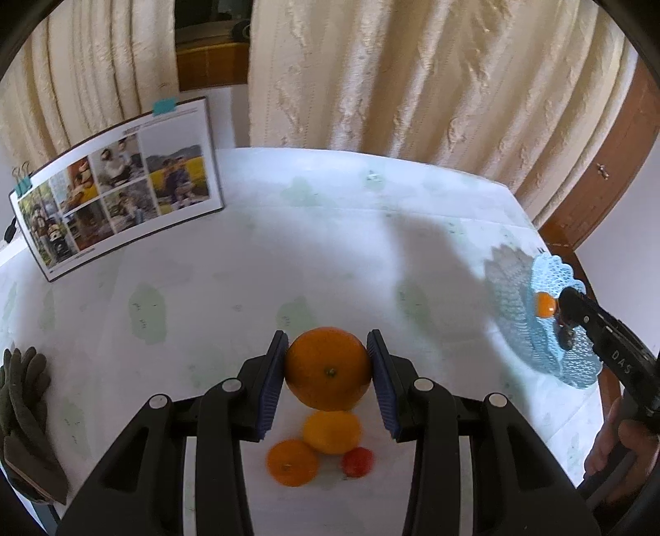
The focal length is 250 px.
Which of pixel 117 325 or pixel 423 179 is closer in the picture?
pixel 117 325

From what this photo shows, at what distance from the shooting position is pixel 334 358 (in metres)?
0.099

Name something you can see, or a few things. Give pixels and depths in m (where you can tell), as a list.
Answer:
- photo board [116, 186]
- small red fruit [357, 462]: 0.153 m
- yellow fruit [332, 431]: 0.157 m

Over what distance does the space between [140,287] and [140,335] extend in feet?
0.181

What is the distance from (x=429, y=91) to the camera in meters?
0.490

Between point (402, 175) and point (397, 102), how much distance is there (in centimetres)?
23.0

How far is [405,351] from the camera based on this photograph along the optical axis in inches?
9.06

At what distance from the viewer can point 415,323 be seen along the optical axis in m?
0.248

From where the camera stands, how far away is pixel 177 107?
0.189 metres

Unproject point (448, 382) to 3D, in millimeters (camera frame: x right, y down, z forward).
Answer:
(121, 110, 217)

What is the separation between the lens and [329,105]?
0.449 meters

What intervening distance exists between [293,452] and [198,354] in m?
0.118

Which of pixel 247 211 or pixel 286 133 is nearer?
pixel 247 211

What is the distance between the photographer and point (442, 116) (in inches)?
20.02

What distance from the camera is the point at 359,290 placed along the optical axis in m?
0.259

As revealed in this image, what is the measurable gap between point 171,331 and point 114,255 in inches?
5.51

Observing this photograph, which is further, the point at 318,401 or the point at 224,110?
the point at 224,110

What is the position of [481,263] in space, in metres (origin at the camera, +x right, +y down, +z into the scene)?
(0.220, -0.013, 0.314)
